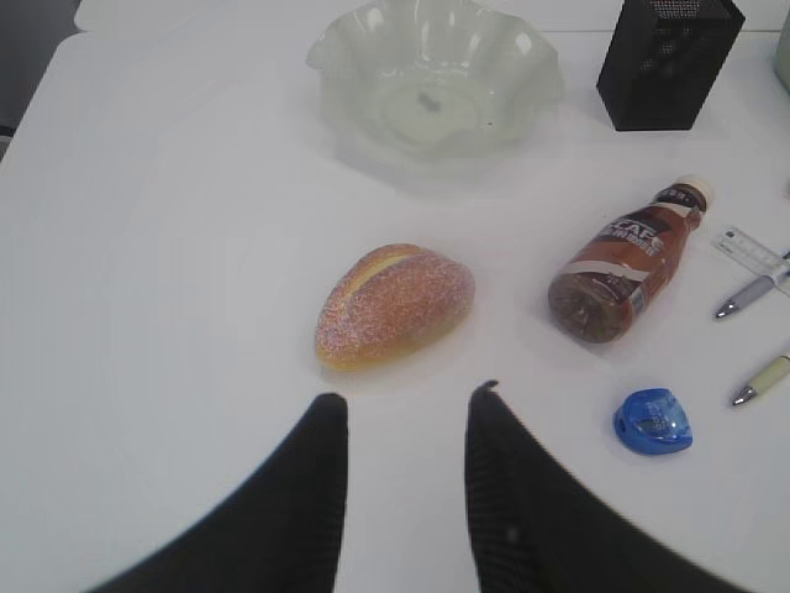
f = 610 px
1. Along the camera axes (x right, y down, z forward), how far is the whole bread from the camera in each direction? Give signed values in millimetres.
[-2, 17, 355]
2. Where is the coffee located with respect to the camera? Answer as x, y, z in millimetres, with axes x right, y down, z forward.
[148, -9, 387]
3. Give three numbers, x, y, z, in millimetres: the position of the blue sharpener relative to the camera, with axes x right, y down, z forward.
[153, 85, 364]
